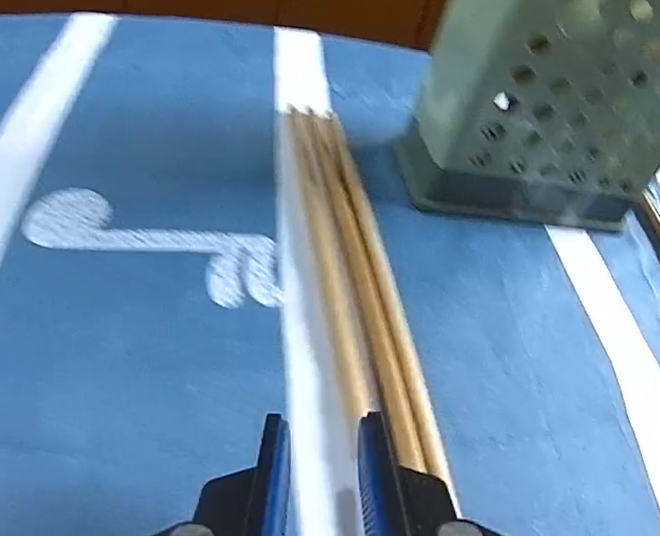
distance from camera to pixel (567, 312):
22.5 centimeters.
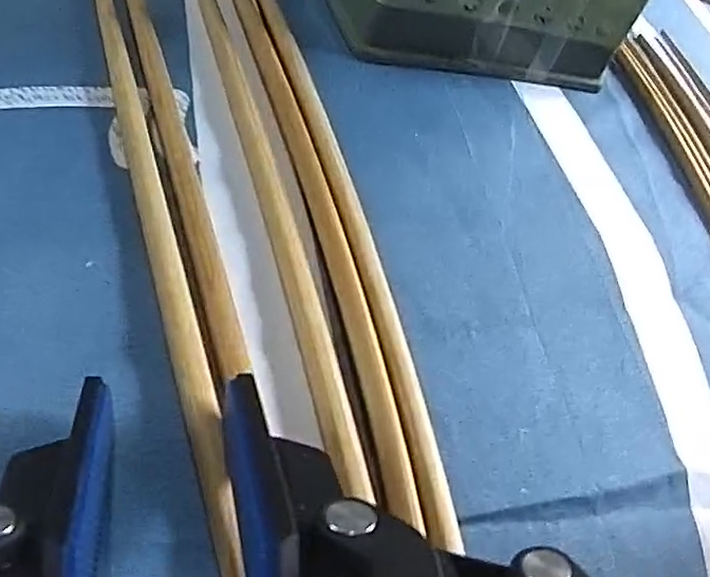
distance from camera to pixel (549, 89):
26.5 centimeters.
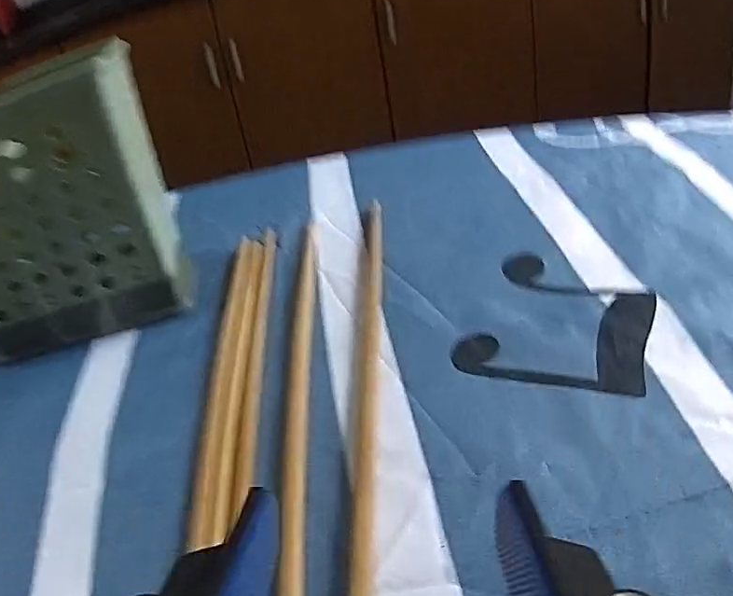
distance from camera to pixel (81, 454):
23.0 centimeters.
